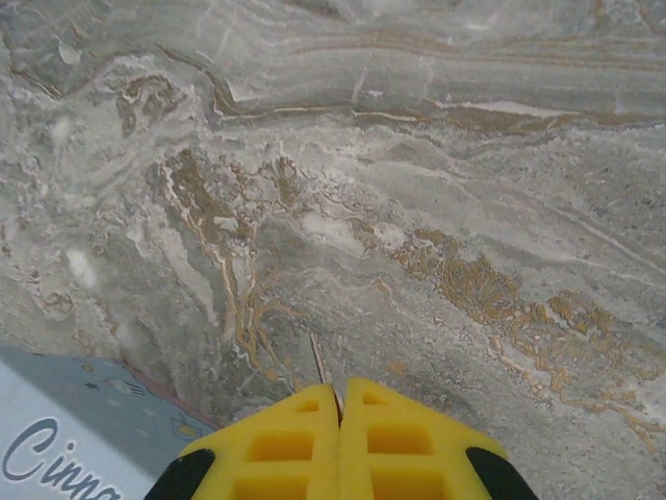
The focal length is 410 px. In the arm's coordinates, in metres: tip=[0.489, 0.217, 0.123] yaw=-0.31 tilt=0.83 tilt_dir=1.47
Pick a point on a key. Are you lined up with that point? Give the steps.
Key: at (318, 359)
Spot straight below the gripper: (387, 404)
Error right in the picture: about -0.032 m
Error up in the picture: about 0.020 m
Picture right, in the arm's axes = (cos(yaw), sin(yaw)) = (cos(-0.31), sin(-0.31)) = (0.952, -0.305)
Picture up, in the arm's axes = (-sin(yaw), cos(yaw)) = (0.305, 0.952)
Move = error right * picture right + error up * picture up = -0.032 * (0.952, -0.305) + 0.020 * (0.305, 0.952) = (-0.024, 0.029) m
Goal = tip + move = (0.489, 0.217) + (-0.024, 0.029) = (0.465, 0.246) m
Distance to move = sqrt((-0.024)^2 + 0.029^2) = 0.038 m
Lined up (within 0.02 m)? 0.038 >= 0.02, so no
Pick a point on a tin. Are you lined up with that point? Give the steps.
Tin: at (61, 438)
Spot straight below the gripper: (387, 404)
Error right in the picture: about -0.099 m
Error up in the picture: about -0.010 m
Picture right, in the arm's axes = (cos(yaw), sin(yaw)) = (cos(-0.31), sin(-0.31)) = (0.952, -0.305)
Picture up, in the arm's axes = (-sin(yaw), cos(yaw)) = (0.305, 0.952)
Move = error right * picture right + error up * picture up = -0.099 * (0.952, -0.305) + (-0.010) * (0.305, 0.952) = (-0.097, 0.021) m
Goal = tip + move = (0.489, 0.217) + (-0.097, 0.021) = (0.392, 0.238) m
Distance to move = sqrt((-0.097)^2 + 0.021^2) = 0.099 m
Lined up (within 0.02 m)? 0.099 >= 0.02, so no
